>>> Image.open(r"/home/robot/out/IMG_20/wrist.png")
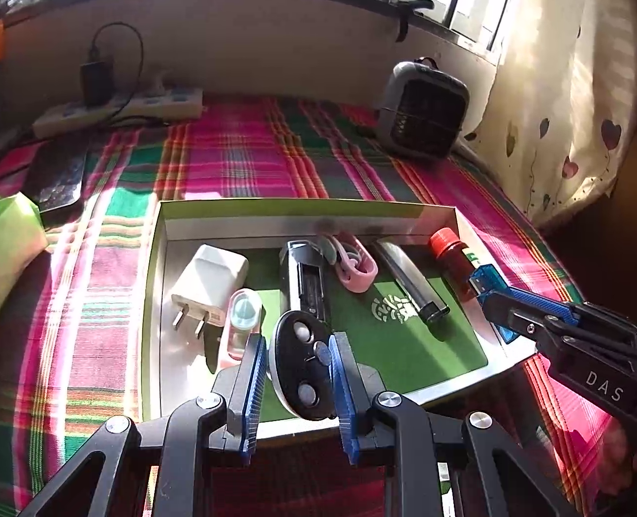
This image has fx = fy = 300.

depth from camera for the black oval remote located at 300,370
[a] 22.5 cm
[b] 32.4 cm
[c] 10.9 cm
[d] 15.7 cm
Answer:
c
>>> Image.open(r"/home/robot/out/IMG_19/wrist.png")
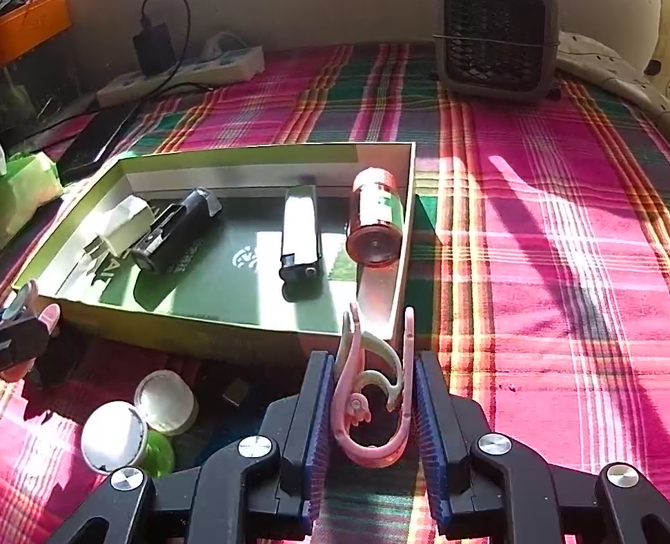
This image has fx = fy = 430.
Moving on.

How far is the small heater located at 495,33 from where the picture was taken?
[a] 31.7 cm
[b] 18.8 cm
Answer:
a
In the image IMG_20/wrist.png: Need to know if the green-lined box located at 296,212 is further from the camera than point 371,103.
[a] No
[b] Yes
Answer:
a
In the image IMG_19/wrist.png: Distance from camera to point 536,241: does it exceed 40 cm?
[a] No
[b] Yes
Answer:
a
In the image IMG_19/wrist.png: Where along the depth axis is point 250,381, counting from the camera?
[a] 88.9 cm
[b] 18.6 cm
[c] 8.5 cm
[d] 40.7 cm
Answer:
b
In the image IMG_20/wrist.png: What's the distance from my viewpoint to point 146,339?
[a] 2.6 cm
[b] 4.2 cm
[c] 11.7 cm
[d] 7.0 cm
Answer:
c
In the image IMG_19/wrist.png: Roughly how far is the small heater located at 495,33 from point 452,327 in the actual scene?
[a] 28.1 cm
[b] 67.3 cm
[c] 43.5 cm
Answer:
a
